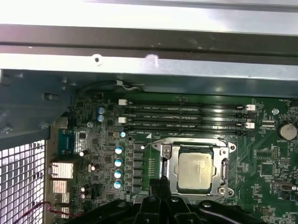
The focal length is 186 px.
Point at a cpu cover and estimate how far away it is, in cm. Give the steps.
Location: (222, 169)
Edge pixels: (191, 200), (192, 138)
Apparent size = sqrt((192 - 191)^2 + (200 - 138)^2) = 62 px
Actual size: about 7.4 cm
Depth = focal length * actual size / apparent size = 186 * 7.4 / 62 = 22.2 cm
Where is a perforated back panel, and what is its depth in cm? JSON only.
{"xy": [21, 182], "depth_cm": 15.4}
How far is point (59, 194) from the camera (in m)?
0.210
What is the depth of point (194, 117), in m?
0.225
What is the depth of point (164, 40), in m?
0.075
